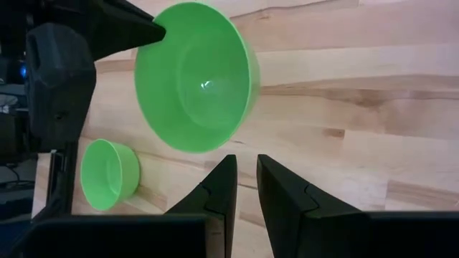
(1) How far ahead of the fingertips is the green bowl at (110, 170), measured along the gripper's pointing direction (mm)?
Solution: 283 millimeters
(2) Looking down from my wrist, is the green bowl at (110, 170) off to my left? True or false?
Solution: true
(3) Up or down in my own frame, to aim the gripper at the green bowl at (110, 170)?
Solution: down
